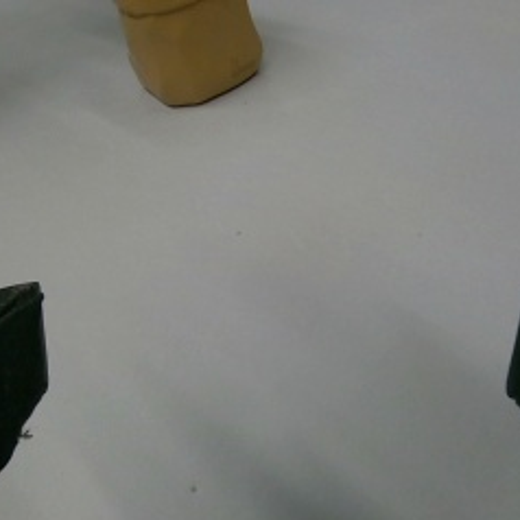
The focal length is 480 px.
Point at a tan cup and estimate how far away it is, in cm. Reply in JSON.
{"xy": [188, 42], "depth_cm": 26.8}
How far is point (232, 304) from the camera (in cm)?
19.2
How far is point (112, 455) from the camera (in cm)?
16.0
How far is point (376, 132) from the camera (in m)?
0.247
